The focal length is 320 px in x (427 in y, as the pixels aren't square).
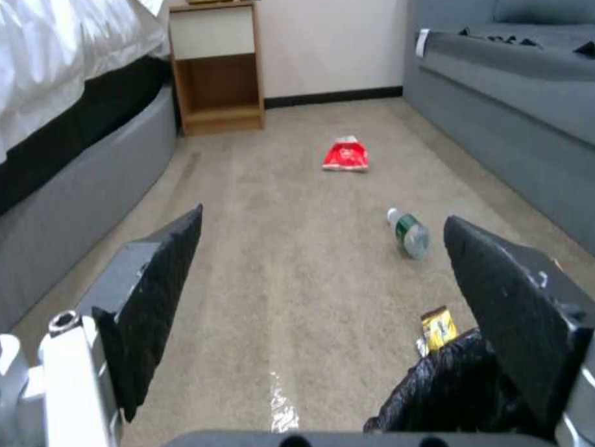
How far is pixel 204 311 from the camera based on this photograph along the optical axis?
67.3cm

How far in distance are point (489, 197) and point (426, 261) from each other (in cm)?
36.3

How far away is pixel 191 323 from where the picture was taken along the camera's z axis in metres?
0.652

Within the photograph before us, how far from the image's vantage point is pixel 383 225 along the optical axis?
0.885 m

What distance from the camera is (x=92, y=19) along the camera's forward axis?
843mm

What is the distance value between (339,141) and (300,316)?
65.8 centimetres

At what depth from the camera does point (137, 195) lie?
40.95 inches

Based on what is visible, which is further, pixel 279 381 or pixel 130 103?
pixel 130 103

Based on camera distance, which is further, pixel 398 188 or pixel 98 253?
pixel 398 188

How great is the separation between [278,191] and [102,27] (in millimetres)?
616

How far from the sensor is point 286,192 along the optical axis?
1.064 metres

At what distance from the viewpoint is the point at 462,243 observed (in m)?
0.115

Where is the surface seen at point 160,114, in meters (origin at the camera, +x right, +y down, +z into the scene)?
(-0.528, -0.315, 1.220)

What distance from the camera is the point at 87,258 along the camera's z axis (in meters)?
0.828

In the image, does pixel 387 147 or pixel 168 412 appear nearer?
pixel 168 412

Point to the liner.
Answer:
(441, 388)

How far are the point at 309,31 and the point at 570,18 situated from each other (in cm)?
112.7

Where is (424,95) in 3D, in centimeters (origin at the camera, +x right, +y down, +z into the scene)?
(62.2, -47.2, 155.2)
